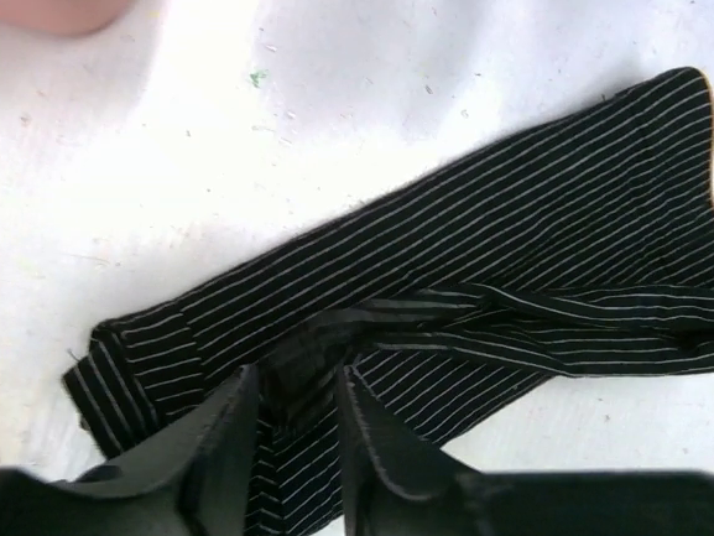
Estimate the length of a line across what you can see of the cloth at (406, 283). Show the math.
Real span ≈ 10.4 cm
Endpoints: (373, 203), (467, 429)
Span in the image = √((467 - 373)² + (429 - 203)²) = 245 px
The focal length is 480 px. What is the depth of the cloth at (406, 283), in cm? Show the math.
Distance from the camera = focal length · real span / span in the image = 480 · 10.4 / 245 = 20.4 cm
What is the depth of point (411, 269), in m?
0.194
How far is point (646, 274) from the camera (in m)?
0.223
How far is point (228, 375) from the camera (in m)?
0.178
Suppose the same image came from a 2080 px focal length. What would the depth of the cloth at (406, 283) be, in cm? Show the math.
Distance from the camera = focal length · real span / span in the image = 2080 · 10.4 / 245 = 88.3 cm
